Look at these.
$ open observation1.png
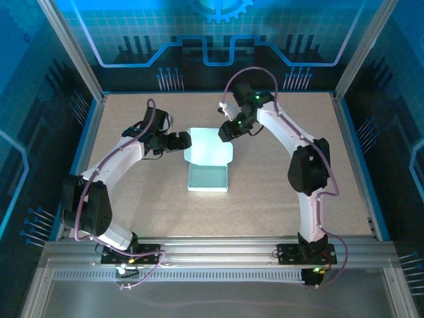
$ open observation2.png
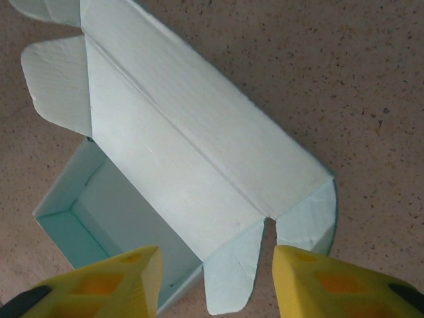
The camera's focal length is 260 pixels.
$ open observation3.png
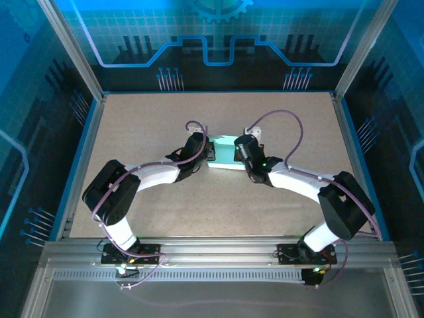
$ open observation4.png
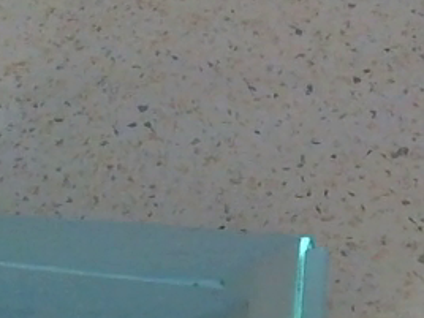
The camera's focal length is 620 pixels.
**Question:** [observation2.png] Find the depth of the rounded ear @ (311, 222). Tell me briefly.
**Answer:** 0.101 metres, roughly.

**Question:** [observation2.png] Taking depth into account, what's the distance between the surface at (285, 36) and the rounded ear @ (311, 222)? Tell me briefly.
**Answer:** The distance is about 0.168 metres.

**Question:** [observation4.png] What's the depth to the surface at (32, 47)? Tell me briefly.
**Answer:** Estimated at 0.295 metres.

